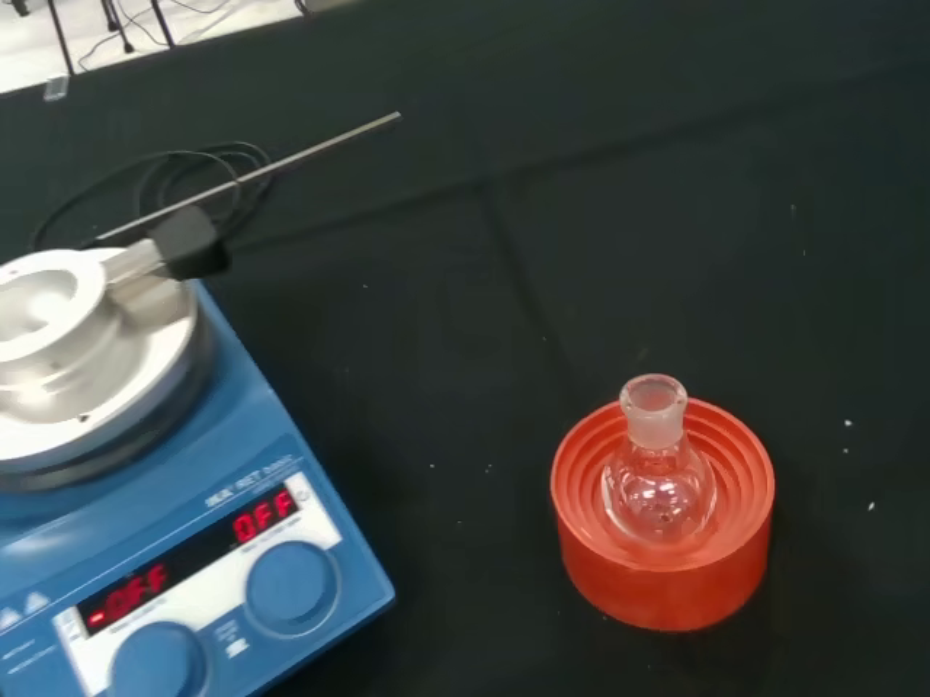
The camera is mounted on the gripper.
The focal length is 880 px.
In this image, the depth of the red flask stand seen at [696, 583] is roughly 36 cm.
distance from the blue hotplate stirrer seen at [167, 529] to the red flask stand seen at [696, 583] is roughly 23 cm
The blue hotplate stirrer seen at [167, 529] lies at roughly 40 cm from the camera.
